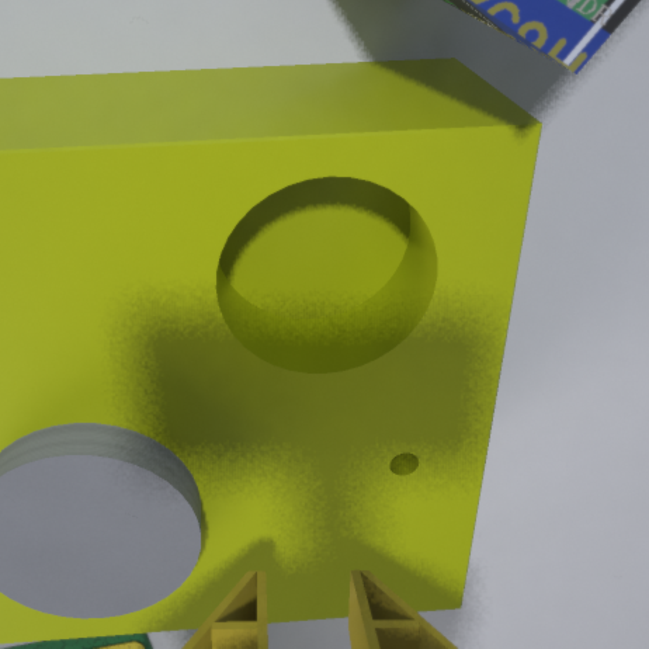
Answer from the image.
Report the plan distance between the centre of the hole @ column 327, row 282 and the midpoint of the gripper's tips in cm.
5 cm.
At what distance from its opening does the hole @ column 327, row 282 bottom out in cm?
2 cm.
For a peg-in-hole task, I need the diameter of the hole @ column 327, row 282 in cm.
4 cm.
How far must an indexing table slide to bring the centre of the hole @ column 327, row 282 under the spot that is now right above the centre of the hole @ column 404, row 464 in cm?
5 cm.
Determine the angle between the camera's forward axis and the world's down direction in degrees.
33 deg.
